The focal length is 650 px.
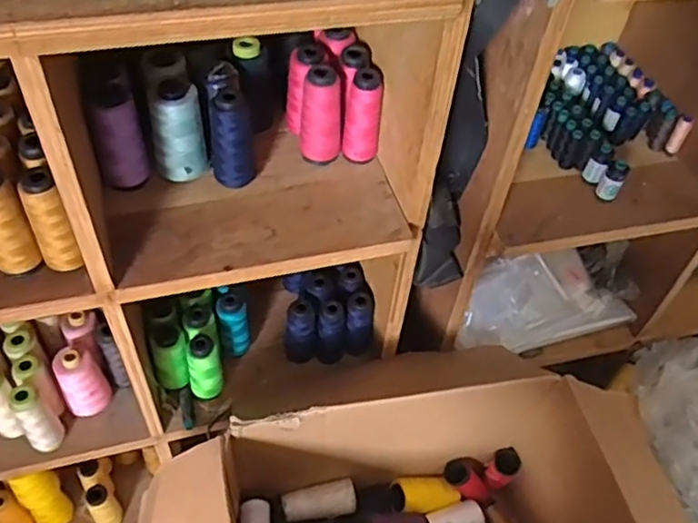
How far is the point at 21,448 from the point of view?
2.848 ft

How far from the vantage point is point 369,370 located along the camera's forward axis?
0.97 meters

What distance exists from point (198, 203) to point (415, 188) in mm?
242

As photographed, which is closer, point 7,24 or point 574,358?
point 7,24

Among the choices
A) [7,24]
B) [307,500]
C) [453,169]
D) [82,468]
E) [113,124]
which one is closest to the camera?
[7,24]

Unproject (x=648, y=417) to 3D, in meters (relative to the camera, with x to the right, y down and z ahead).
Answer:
(0.462, 0.241, 1.005)

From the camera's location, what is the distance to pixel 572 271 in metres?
1.02

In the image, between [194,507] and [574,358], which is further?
[574,358]

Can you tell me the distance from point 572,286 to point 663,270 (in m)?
0.13

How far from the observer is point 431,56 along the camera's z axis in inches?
23.13

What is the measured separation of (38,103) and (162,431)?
0.54 metres

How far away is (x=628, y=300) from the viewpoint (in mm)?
1045

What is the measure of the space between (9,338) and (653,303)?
933 millimetres

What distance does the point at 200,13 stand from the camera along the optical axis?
0.46 meters

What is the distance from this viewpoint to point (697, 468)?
2.983 ft

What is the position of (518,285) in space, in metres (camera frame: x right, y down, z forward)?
(0.256, 0.036, 0.982)

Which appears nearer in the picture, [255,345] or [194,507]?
[194,507]

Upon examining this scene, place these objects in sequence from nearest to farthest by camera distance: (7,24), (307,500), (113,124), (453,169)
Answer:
(7,24)
(113,124)
(453,169)
(307,500)

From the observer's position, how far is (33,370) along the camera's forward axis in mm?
804

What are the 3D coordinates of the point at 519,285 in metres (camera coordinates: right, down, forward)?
(0.258, 0.036, 0.984)

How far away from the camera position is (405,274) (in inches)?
32.10

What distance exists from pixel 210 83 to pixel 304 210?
171 mm

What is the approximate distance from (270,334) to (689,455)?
2.090ft
